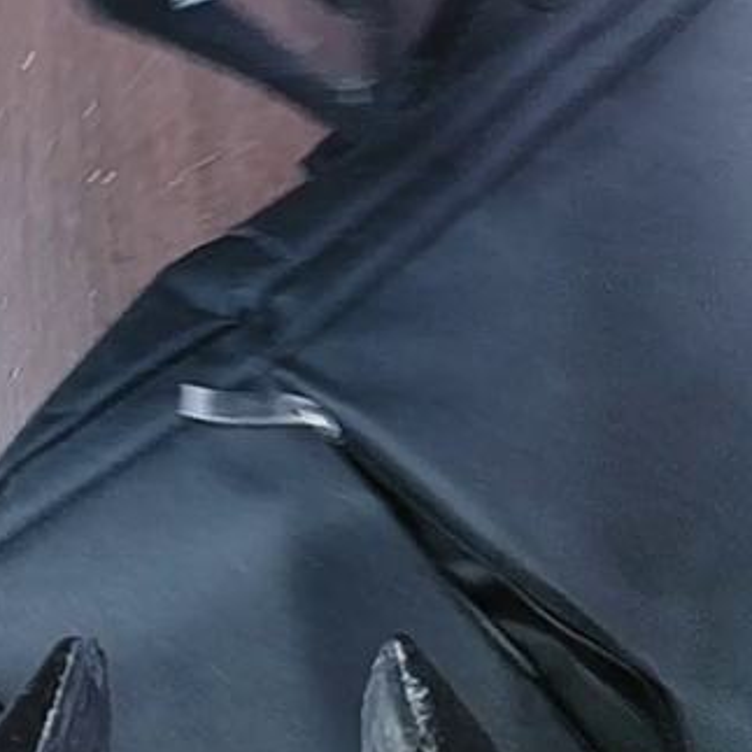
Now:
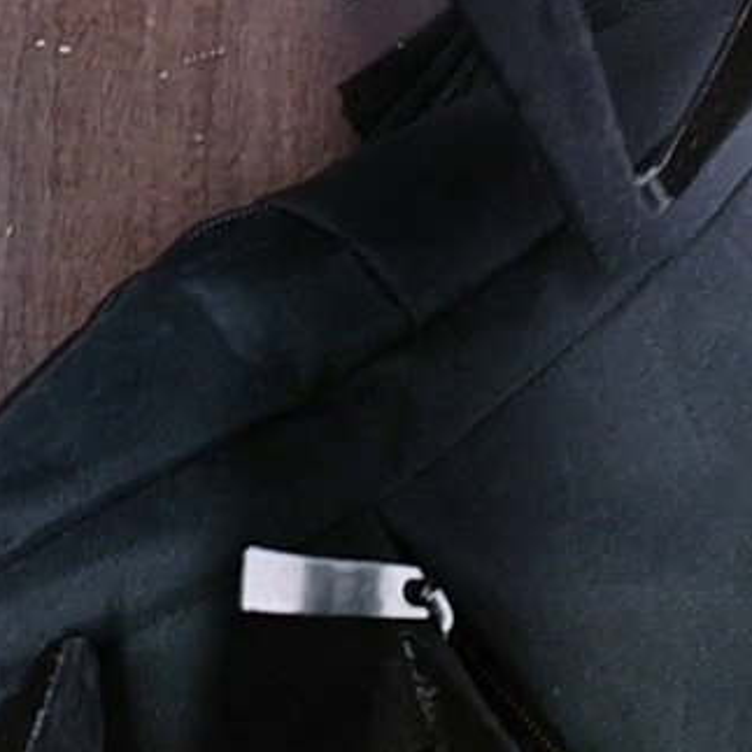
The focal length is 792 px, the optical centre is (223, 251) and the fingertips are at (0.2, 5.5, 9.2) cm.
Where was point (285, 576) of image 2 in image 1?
[206, 399]
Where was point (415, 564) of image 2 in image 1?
[299, 394]
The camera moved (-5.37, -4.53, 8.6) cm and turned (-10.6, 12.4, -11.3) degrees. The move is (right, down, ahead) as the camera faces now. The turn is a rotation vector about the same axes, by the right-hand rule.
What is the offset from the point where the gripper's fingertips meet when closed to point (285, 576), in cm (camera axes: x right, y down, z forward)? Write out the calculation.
Same point in image 1: (206, 399)
Lens distortion: large, but it mostly cancels out here
Corrected for the turn = (206, 399) rotated by (10.6, -12.4, 11.3) degrees = (18, 230)
Disparity in y = 230 - 576 = -346 px
Pixels from centre = 230 - 251 = -21 px
Depth = (focal length * move down - pixels from centre * move ahead) / disparity = (792 * (-4.53) - (-21) * 8.6) / (-346) = (-3587.76 - (-180.6)) / (-346) = -3407.16 / (-346) = 9.8 cm
Right of the camera ~ 0.8 cm
Down from the camera ~ 4.3 cm
Offset = (right, down, depth) - fingertips = (0.8, 4.3, 9.8) - (0.2, 5.5, 9.2) = (0.6, -1.2, 0.6) cm
If I closed now, would that point be between the fingertips? maybe
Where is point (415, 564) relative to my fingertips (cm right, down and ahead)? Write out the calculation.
Same point in image 1: (299, 394)
Lens distortion: large, but it mostly cancels out here
Corrected for the turn = (299, 394) rotated by (10.6, -12.4, 11.3) degrees = (113, 242)
Disparity in y = 242 - 564 = -322 px
Pixels from centre = 242 - 251 = -9 px
Depth = (focal length * move down - pixels from centre * move ahead) / disparity = (792 * (-4.53) - (-9) * 8.6) / (-322) = (-3587.76 - (-77.4)) / (-322) = -3510.36 / (-322) = 10.9 cm
Right of the camera ~ 2.9 cm
Down from the camera ~ 4.7 cm
Offset = (right, down, depth) - fingertips = (2.9, 4.7, 10.9) - (0.2, 5.5, 9.2) = (2.7, -0.8, 1.7) cm
If I closed now, would that point be between the fingertips? no
